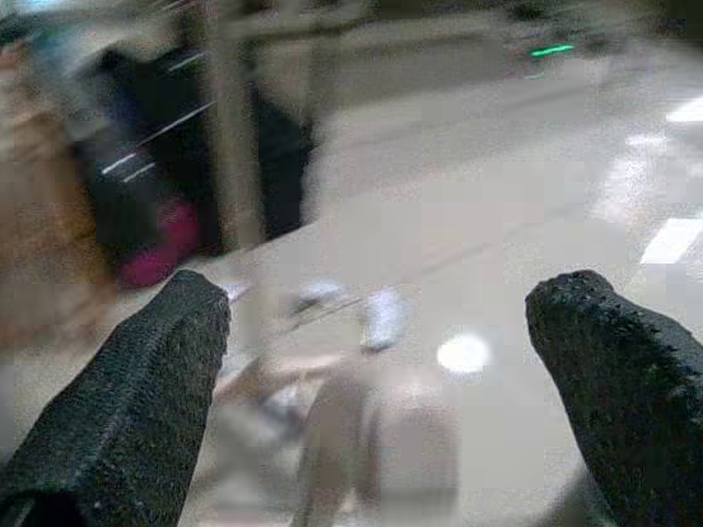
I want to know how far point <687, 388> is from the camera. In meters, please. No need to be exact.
0.07
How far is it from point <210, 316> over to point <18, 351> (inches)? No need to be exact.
40
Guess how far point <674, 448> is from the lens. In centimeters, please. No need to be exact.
7
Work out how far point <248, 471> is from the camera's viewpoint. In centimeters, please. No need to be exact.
81
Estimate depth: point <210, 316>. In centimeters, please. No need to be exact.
10
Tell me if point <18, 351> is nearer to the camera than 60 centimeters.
No
